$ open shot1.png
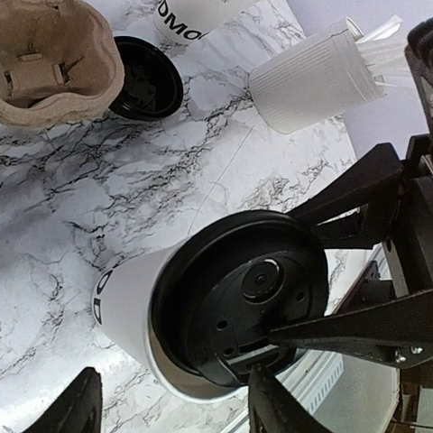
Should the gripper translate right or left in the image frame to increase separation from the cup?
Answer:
left
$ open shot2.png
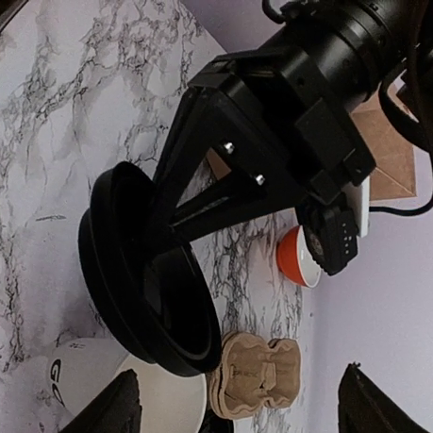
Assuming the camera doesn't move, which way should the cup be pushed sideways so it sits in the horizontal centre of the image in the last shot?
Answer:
left
